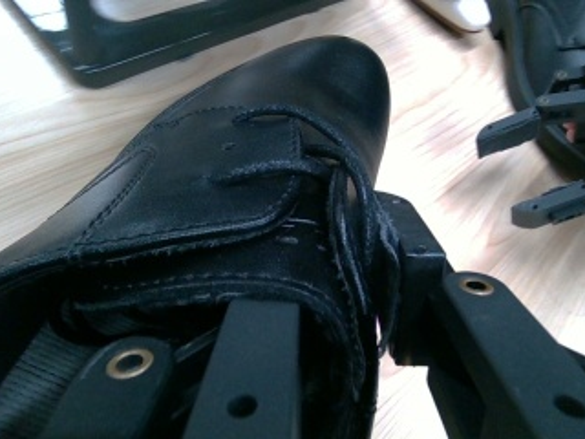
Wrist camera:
Is it more than 0.19 metres from the camera to the glossy black leather boot at [267, 156]?
[A] Yes [B] No
[B]
Camera-to-point [507, 26] range?
[A] 0.26 metres [B] 0.38 metres
[B]
how far between point [276, 222] and the glossy black leather boot at [267, 156]
A rough figure will do.
0.02 metres.
If I'm looking through this camera, how far away is point [81, 233]?
[A] 0.01 metres [B] 0.07 metres [C] 0.04 metres [D] 0.02 metres
[B]
is point [470, 108] closer than 0.8 metres to the camera
[A] No [B] Yes
[B]
Give the depth of point [388, 222] relative to the camera.
[A] 0.15 metres [B] 0.09 metres [C] 0.26 metres
[B]
Which one's further back, point [551, 17] or point [276, 222]?
[A] point [551, 17] [B] point [276, 222]
[A]
